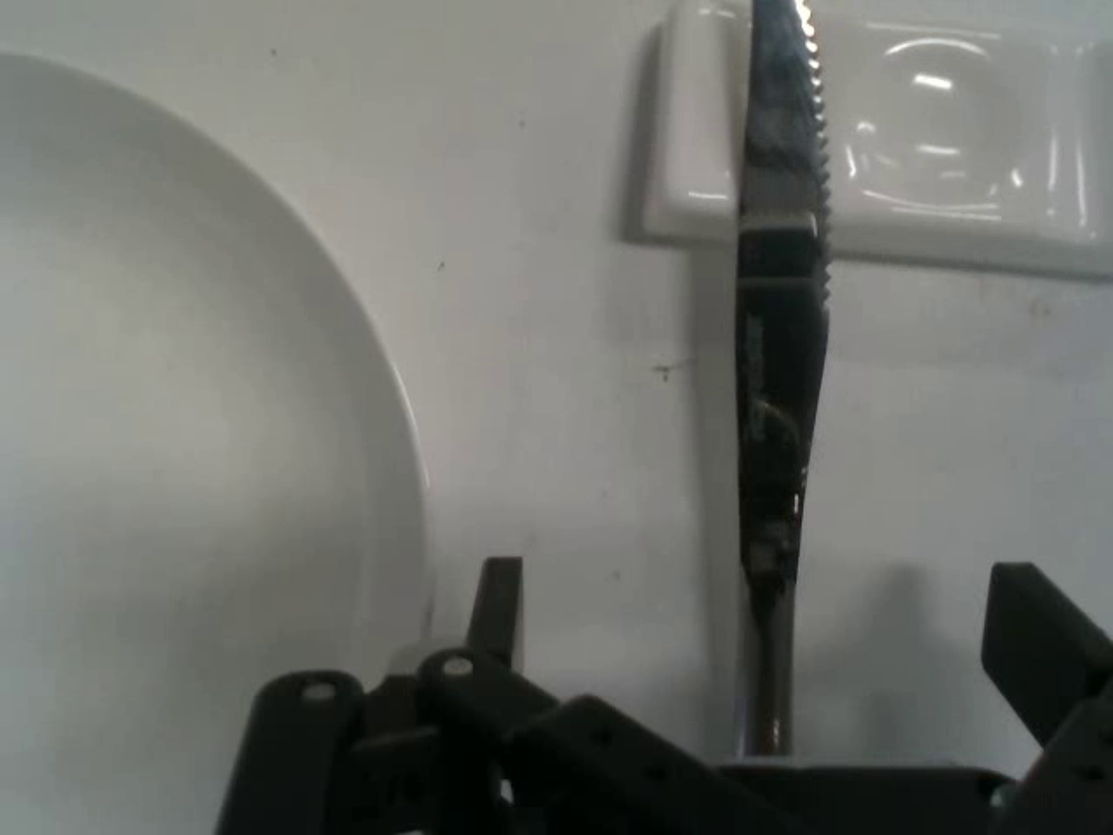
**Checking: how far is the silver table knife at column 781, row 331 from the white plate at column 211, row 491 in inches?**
4.5 inches

